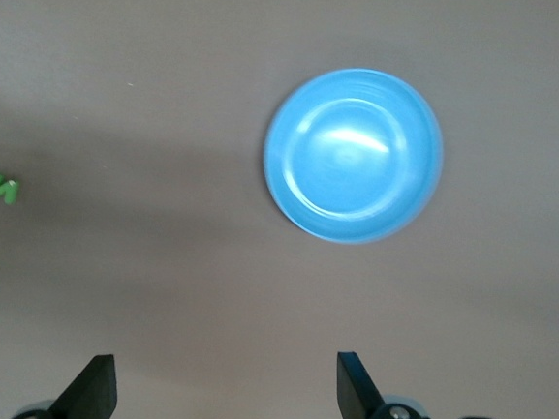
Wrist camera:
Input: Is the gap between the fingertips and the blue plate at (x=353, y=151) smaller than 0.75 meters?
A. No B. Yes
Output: B
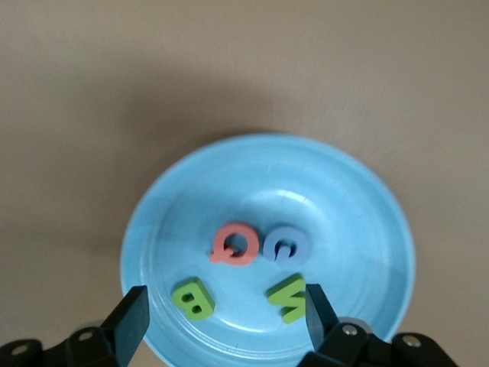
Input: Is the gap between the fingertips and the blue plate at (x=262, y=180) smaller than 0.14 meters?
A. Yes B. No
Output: A
